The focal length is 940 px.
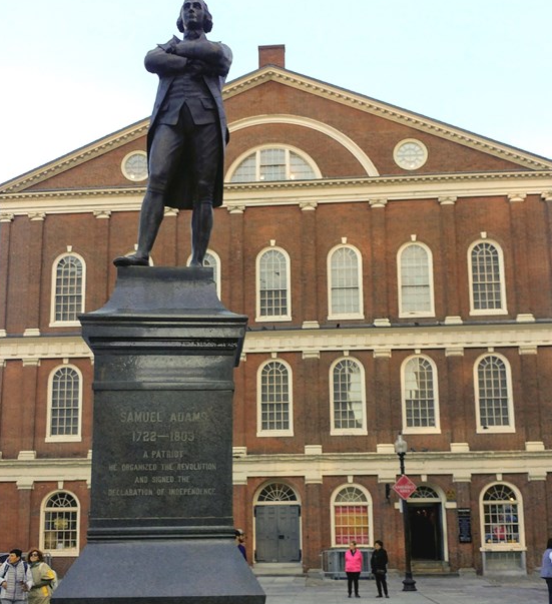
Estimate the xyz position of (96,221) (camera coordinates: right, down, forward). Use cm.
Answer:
(-774, -346, 4032)

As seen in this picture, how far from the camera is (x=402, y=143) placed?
39933 mm

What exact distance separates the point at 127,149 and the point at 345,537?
61.5 ft

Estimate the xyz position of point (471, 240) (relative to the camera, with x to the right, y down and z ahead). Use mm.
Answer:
(8087, -2531, 38798)

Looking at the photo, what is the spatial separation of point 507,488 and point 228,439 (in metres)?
31.1

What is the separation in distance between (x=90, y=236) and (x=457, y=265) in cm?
1559

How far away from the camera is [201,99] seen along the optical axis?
8887mm

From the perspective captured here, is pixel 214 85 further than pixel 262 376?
No

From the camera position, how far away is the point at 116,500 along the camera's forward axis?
24.9 feet

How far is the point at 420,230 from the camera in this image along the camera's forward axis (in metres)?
39.1

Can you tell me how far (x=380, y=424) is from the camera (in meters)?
37.3

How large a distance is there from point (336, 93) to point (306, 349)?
440 inches

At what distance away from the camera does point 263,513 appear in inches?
1470

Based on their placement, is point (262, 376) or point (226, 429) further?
point (262, 376)

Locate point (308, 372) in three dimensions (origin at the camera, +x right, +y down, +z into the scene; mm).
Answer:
(1295, 2832, 37846)

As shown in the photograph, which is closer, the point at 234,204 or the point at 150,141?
the point at 150,141

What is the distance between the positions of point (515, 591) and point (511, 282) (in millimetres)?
13413

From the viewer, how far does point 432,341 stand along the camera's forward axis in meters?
37.7

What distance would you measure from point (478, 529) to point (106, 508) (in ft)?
101

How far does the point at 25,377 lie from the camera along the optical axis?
38.9 metres

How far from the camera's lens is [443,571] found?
35.8 m
